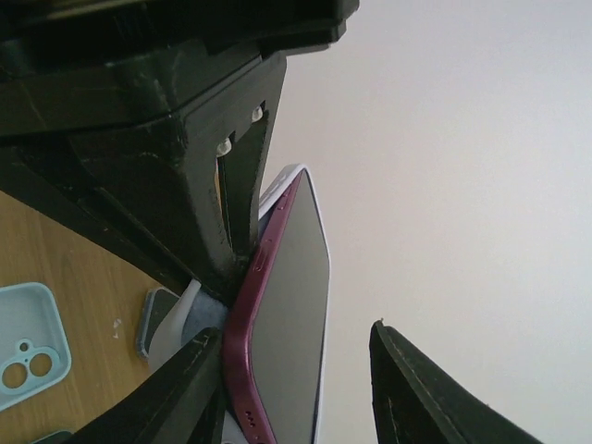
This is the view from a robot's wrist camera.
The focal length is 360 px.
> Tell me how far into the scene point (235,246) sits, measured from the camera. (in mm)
About 119 mm from the camera.
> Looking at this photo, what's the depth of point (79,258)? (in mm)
Estimated at 315 mm.
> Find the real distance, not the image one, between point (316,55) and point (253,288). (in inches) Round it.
They're about 21 in apart.
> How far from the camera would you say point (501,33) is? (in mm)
About 457 mm.
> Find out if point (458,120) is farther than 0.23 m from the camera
Yes
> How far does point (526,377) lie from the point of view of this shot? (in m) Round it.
Point (526,377) sits about 0.46 m away.
